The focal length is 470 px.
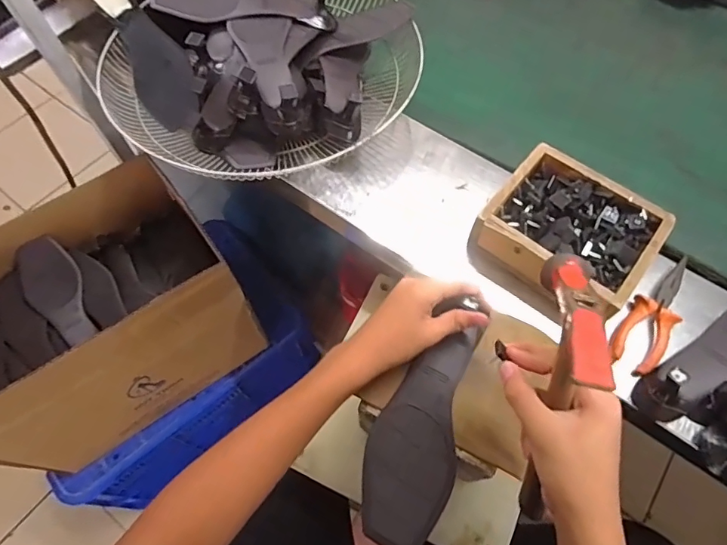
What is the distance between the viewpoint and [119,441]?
0.935 meters

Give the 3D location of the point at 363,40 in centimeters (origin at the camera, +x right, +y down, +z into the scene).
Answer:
(0.0, -33.0, 66.5)

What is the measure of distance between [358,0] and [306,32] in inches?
6.17

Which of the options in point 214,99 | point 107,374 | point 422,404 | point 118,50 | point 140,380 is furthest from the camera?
point 140,380

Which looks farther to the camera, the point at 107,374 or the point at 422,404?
the point at 107,374

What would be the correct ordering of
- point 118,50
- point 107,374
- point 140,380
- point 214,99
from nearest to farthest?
point 214,99 → point 118,50 → point 107,374 → point 140,380

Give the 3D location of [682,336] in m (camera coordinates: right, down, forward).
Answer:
(0.359, 0.071, 0.524)

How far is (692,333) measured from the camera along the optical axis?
52.6 centimetres

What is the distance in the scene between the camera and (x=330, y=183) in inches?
24.49

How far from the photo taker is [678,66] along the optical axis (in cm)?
75.7

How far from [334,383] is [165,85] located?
0.500 meters

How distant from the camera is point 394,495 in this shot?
0.441 meters

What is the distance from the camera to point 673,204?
627 mm

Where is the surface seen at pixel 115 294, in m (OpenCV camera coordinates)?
(-0.436, 0.039, 0.842)

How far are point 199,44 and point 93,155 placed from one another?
135.7 cm

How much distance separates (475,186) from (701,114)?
383 millimetres

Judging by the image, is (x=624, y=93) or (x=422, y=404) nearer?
(x=422, y=404)

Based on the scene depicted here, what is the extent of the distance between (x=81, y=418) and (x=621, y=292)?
844 mm

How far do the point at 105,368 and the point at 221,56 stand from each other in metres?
0.494

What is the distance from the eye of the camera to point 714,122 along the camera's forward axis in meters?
0.683

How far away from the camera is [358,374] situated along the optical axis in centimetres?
44.2

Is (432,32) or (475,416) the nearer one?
(475,416)

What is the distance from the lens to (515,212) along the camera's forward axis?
555 mm
